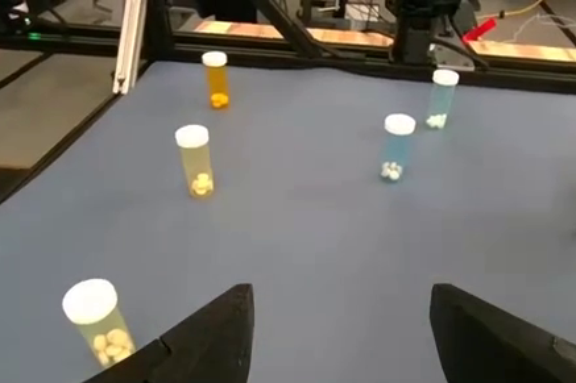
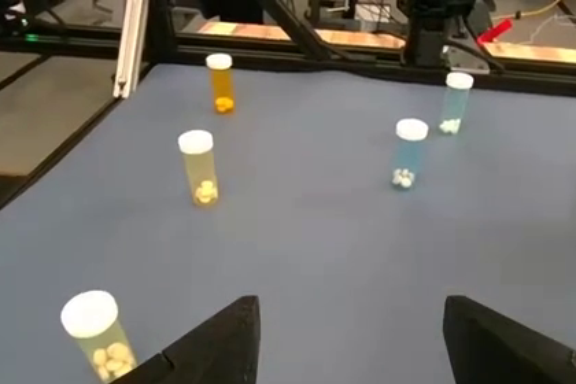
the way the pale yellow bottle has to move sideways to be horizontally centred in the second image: right.
